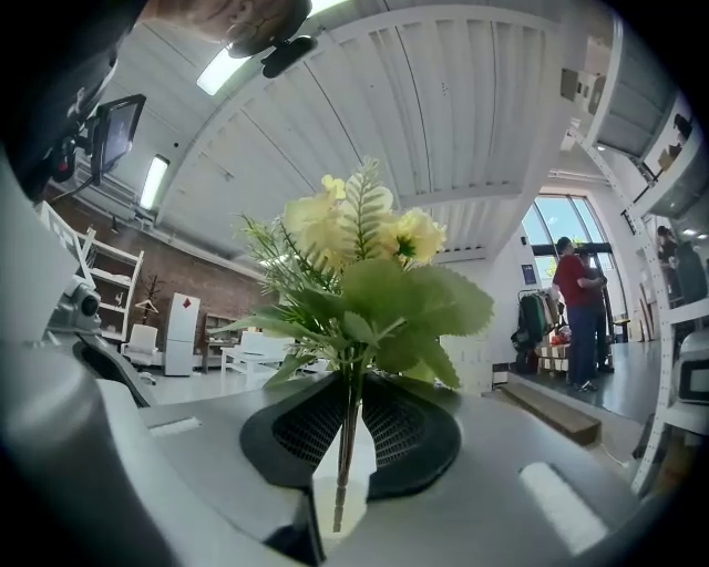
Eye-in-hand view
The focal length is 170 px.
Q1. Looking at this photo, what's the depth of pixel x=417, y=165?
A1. 158cm

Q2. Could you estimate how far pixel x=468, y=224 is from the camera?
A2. 245cm

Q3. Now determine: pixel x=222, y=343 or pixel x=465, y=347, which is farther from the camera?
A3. Pixel x=222, y=343

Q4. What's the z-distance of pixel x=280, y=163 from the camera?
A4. 156cm

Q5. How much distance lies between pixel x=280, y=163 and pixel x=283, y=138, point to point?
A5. 31cm

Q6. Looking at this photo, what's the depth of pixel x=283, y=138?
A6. 128cm

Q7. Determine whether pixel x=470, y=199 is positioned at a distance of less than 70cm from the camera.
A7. Nope

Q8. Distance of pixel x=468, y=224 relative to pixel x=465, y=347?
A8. 213cm

